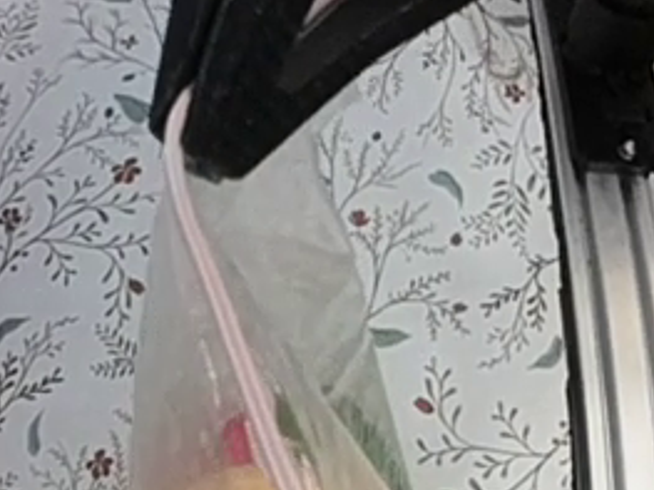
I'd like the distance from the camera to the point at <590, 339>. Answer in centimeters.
44.9 centimeters
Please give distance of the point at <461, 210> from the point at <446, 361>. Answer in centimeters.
9.8 centimeters
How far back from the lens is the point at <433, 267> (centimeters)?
47.0 centimeters
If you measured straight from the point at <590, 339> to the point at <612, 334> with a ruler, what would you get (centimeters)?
1.5 centimeters
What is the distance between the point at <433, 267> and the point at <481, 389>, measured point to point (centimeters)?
7.6 centimeters
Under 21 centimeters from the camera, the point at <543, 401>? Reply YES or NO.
NO
